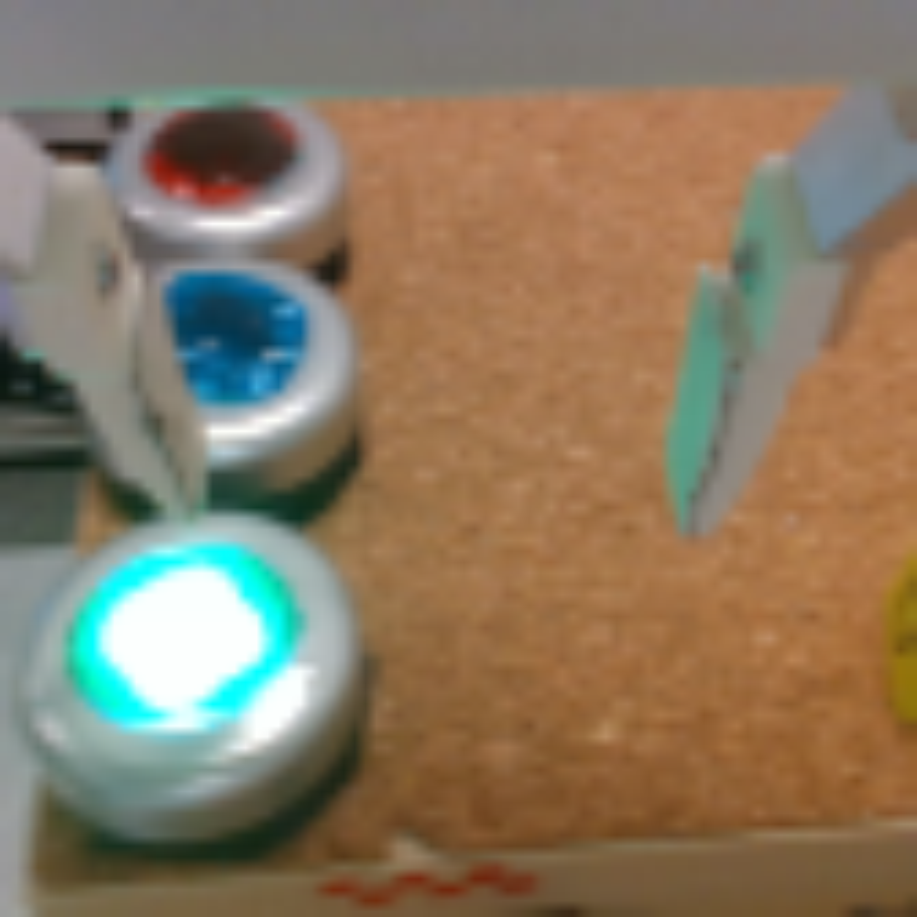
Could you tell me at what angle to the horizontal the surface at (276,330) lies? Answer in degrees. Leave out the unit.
16

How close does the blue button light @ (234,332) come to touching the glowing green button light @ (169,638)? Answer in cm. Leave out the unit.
4.0

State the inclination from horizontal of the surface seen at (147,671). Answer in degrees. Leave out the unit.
3

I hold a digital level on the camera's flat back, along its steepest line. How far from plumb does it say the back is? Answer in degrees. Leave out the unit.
52

